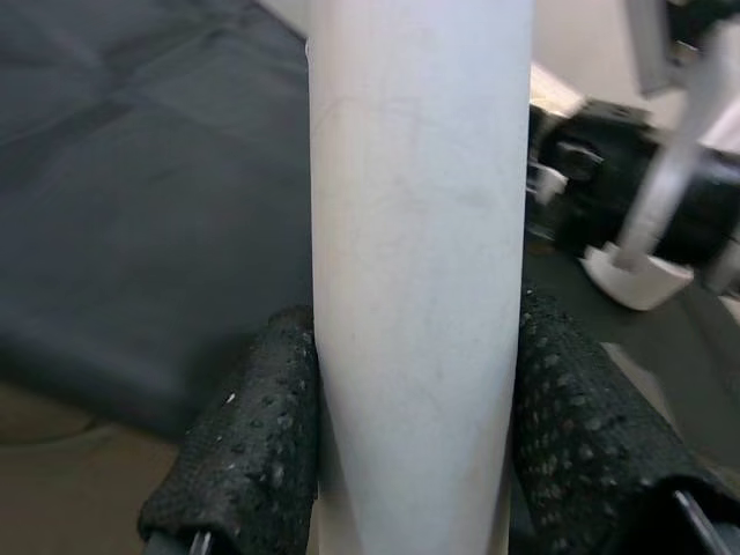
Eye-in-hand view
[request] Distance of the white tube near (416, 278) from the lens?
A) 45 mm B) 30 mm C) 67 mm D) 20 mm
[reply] C) 67 mm
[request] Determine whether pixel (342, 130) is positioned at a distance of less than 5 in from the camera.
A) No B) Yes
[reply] B) Yes
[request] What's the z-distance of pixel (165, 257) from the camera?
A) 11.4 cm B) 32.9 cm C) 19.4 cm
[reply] C) 19.4 cm
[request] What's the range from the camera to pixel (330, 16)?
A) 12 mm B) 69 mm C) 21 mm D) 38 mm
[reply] B) 69 mm
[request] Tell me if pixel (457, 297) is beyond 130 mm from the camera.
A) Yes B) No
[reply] B) No
